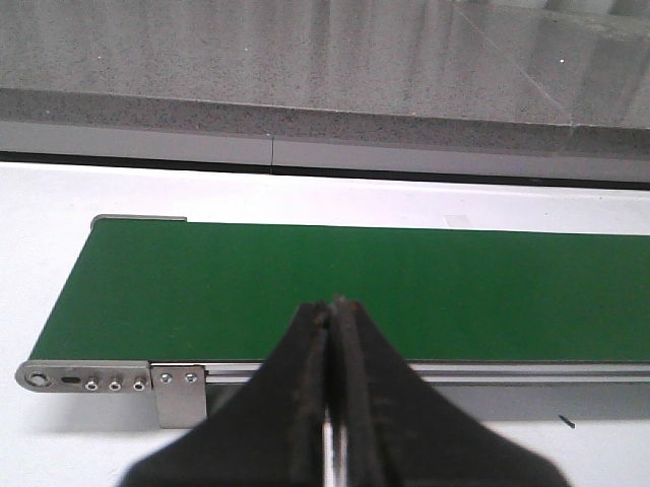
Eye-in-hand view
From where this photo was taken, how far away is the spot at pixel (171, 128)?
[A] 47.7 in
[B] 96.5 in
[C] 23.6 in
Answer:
C
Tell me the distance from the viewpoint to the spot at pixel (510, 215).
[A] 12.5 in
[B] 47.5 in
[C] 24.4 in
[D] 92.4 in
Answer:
C
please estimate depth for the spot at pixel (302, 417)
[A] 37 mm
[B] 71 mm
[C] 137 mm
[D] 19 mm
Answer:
B
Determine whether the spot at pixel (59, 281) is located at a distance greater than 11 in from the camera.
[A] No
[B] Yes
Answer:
B
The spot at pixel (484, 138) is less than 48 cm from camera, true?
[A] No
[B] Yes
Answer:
A
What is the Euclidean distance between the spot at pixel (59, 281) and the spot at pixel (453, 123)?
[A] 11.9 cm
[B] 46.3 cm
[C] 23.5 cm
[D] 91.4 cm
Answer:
B
